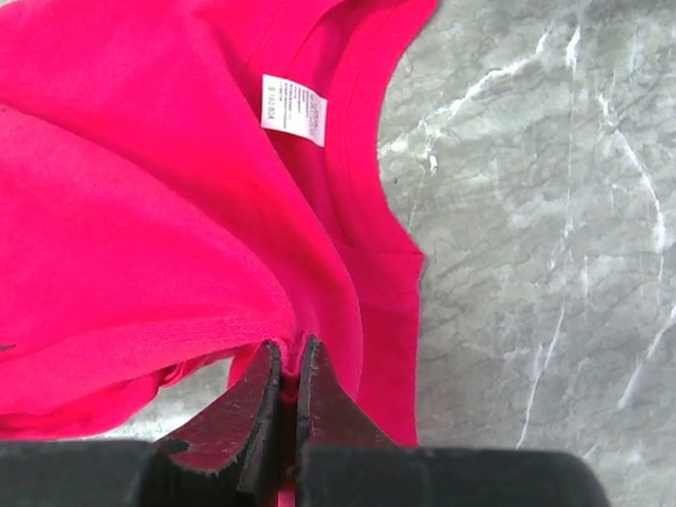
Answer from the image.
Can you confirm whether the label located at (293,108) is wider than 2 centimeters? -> Yes
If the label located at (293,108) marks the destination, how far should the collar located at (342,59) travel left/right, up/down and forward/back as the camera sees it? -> Left by 2.5 centimeters, down by 2.9 centimeters and back by 1.0 centimeters
